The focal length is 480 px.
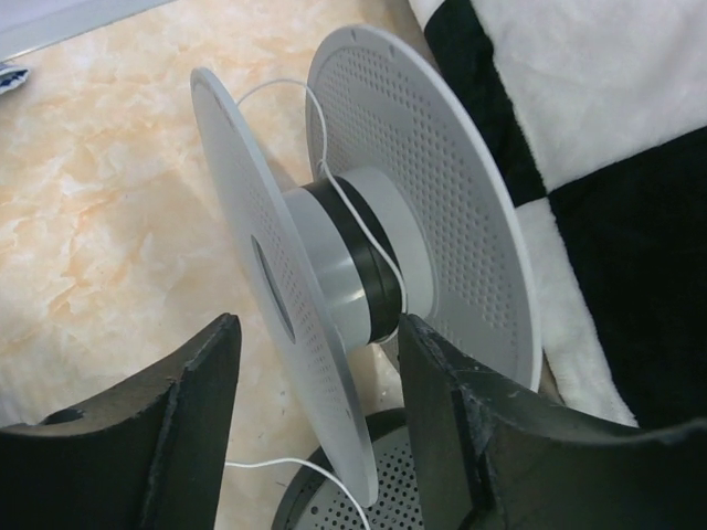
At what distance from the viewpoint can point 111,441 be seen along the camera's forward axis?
5.5cm

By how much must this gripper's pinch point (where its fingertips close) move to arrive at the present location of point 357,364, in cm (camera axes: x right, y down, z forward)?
(1.3, 4.8, 17.5)

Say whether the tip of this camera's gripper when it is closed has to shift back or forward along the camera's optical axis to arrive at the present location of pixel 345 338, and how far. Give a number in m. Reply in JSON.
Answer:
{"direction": "forward", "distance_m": 0.053}

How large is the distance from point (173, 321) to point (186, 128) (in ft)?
0.450

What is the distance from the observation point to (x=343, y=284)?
19.0 cm

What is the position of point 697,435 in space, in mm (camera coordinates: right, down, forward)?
(26, 13, 38)

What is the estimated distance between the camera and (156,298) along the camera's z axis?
11.95 inches

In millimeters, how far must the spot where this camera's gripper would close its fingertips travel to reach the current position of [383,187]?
78

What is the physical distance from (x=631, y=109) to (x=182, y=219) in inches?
10.51

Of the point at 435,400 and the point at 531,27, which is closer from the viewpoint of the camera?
the point at 435,400

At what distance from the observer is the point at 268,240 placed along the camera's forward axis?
0.156 metres

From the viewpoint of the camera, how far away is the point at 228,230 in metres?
0.323

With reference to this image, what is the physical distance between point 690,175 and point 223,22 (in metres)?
0.317

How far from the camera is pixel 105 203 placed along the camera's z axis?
308mm

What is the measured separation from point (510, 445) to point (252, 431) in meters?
0.265

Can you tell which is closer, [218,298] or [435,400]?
[435,400]

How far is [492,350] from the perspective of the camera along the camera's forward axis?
0.181 metres

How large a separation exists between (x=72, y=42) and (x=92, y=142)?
80mm

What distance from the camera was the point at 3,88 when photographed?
0.289 m

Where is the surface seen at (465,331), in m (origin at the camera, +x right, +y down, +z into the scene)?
(0.044, 0.027, 0.195)

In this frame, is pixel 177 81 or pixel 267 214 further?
pixel 177 81

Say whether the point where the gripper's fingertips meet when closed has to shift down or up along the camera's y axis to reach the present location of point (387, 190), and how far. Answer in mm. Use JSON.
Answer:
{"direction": "up", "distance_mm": 51}

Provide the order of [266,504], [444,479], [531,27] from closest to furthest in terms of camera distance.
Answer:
[444,479], [531,27], [266,504]

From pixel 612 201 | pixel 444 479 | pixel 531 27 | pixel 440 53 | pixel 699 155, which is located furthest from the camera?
pixel 440 53

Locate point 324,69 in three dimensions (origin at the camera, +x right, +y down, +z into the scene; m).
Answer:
(-0.014, -0.094, 0.228)

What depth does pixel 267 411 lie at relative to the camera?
0.305 m

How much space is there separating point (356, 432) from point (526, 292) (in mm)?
66
